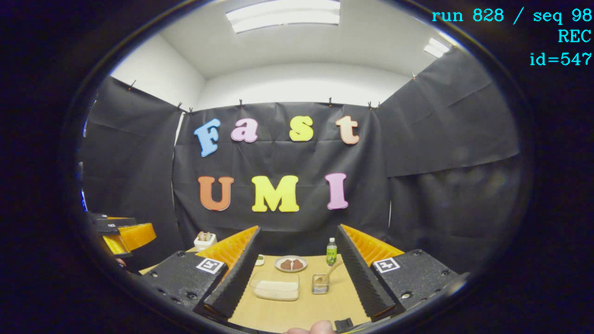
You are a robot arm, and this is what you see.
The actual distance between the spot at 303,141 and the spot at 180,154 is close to 41.8in.
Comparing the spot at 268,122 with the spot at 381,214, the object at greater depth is the spot at 268,122.
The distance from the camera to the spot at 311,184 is 44.4in.
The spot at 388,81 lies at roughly 75.1in from the camera.
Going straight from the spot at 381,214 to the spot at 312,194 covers 23.8in.
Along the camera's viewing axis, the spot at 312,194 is 43.6in out.
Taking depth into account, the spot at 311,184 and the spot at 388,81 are 104.6in apart.
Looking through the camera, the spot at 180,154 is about 37.8in away.
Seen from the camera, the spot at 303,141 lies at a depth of 47.3in.
